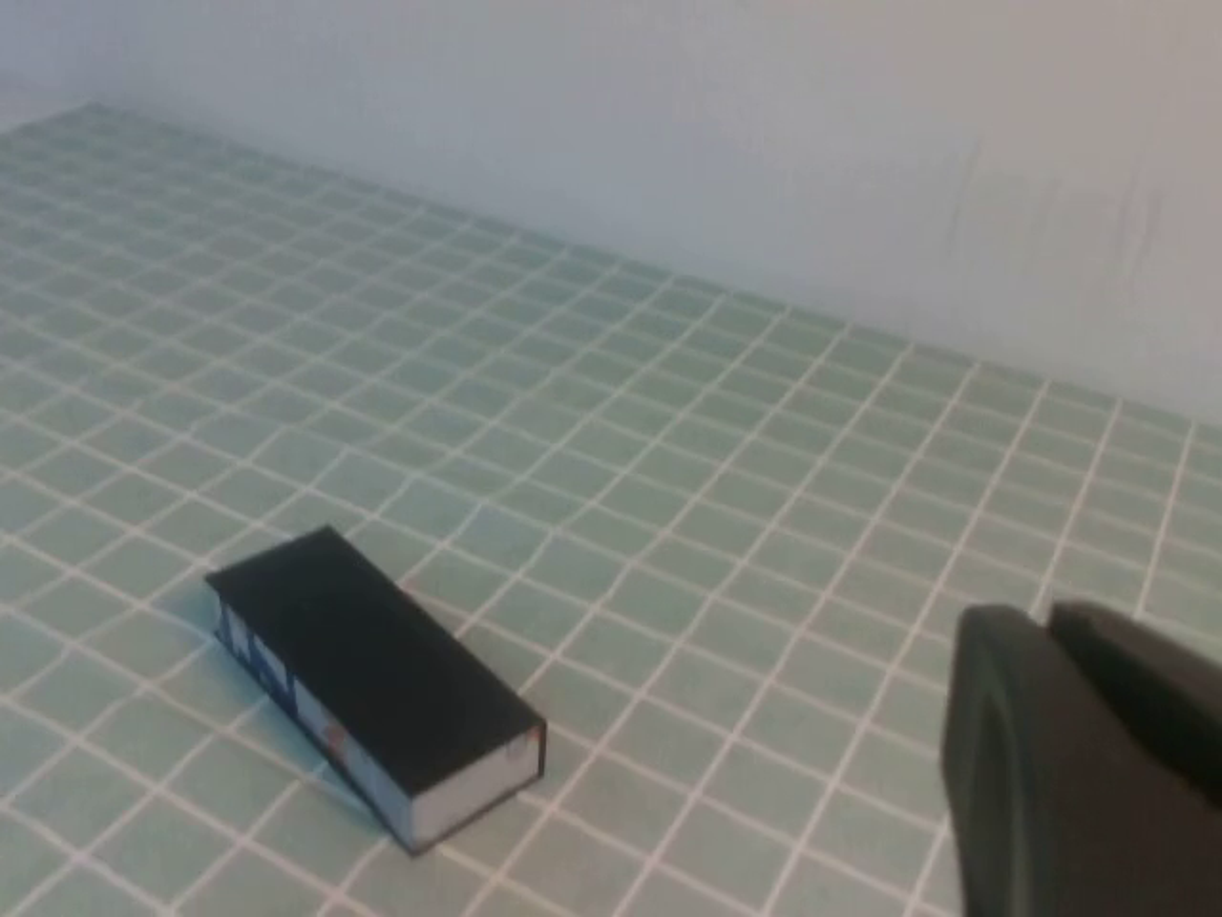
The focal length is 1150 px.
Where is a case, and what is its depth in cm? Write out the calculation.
Pixel: (373, 679)
Endpoints: (308, 735), (435, 621)
Size in the image = √((435 − 308)² + (735 − 621)²) = 171 px
Physical size ≈ 7.4 cm
Distance from the camera = focal length × physical size ÷ size in the image = 1150 × 7.4 ÷ 171 = 49.8 cm
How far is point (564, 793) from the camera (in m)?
0.514
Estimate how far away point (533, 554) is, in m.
0.647
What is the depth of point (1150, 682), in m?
0.097
